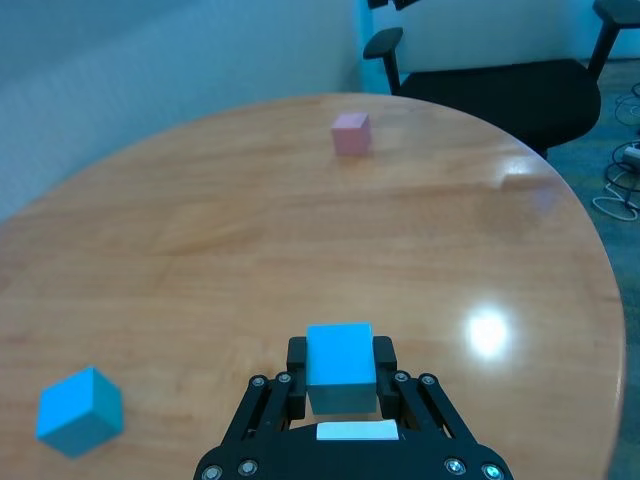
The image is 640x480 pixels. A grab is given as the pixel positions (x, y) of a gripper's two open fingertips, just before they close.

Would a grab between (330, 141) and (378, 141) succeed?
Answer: Yes

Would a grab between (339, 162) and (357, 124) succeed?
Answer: Yes

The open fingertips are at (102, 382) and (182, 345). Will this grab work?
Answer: No

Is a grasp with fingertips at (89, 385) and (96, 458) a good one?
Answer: Yes

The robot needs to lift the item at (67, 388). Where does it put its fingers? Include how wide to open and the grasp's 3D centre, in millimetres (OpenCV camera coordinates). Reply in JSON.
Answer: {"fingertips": [[113, 363], [115, 462]], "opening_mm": 68, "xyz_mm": [-119, 96, 230]}

